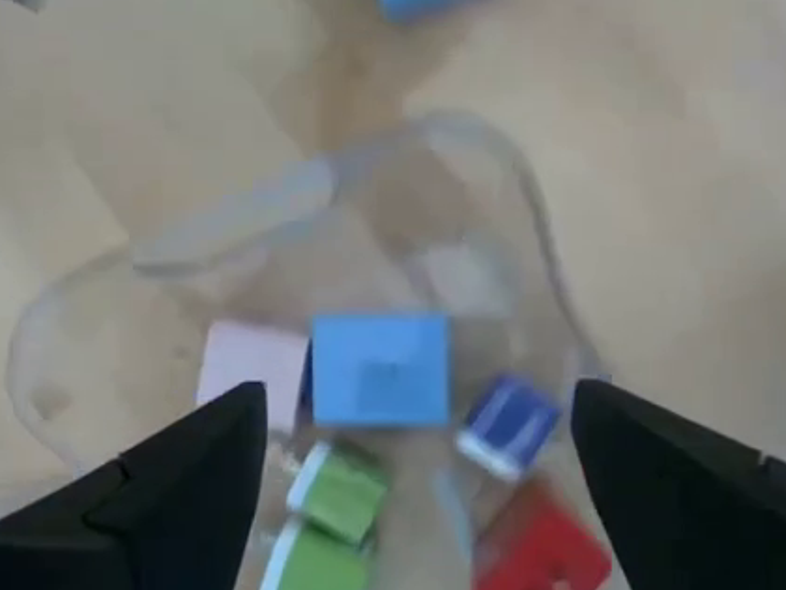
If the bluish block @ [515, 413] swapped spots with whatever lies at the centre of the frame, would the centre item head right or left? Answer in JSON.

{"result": "right"}

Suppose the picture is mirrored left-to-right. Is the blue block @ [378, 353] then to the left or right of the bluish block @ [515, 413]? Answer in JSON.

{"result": "right"}

